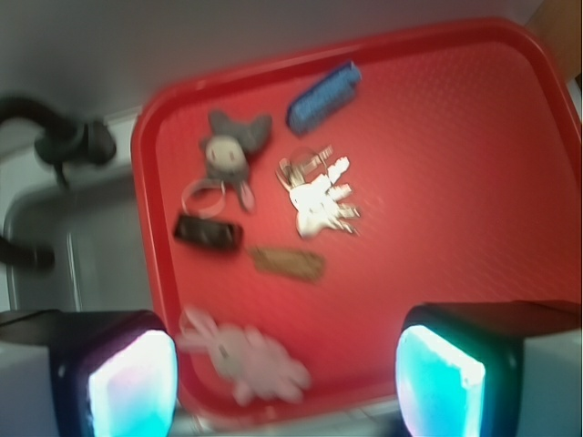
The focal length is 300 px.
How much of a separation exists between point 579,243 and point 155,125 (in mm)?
432

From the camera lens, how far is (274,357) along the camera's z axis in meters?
0.251

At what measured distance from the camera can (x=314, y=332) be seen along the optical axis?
0.868 feet

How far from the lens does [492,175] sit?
0.270 m

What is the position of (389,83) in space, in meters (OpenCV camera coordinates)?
(0.110, -0.136, 0.287)

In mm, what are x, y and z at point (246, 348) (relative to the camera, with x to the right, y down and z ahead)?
(-26, 106, 252)

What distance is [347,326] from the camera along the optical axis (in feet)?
0.864

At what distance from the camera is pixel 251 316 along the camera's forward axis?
270 mm

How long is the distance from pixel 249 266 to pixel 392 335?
141 mm

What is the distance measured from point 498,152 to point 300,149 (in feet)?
0.621

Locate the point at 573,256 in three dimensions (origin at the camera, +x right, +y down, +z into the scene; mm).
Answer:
(279, 31, 254)

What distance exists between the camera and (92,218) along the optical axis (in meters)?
0.319

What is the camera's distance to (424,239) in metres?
0.268

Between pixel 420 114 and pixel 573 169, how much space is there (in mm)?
163

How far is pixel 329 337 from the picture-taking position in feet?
0.864

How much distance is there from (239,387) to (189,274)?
0.355 feet

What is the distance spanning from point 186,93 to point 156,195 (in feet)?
0.353

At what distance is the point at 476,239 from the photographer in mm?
264
